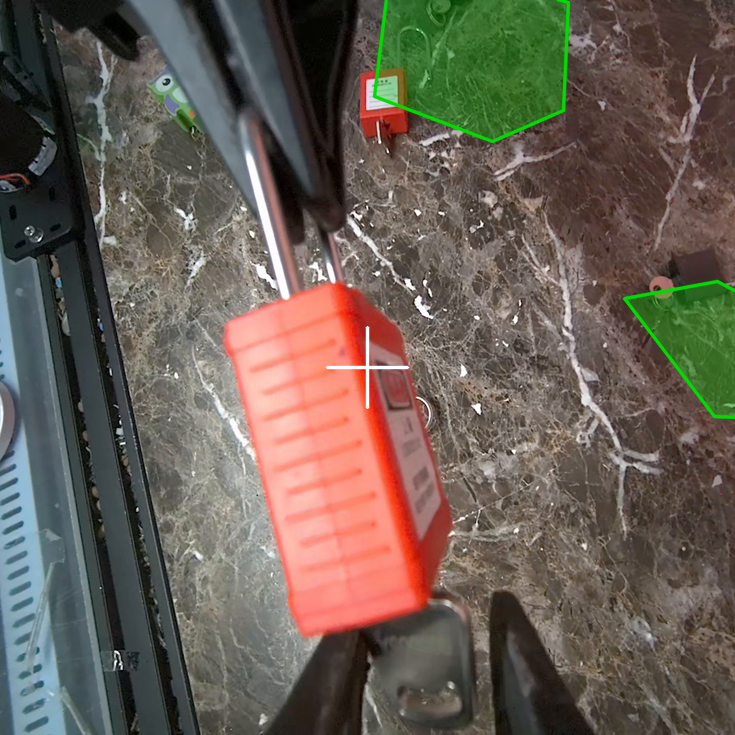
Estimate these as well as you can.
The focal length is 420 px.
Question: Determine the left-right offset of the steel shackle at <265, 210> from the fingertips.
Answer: 1.0 in left.

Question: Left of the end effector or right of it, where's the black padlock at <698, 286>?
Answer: Right.

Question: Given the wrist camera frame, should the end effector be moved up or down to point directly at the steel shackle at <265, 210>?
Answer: Up.

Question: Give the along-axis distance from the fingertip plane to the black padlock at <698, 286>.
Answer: 8.9 in.

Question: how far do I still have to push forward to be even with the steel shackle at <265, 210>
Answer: 0.6 in.

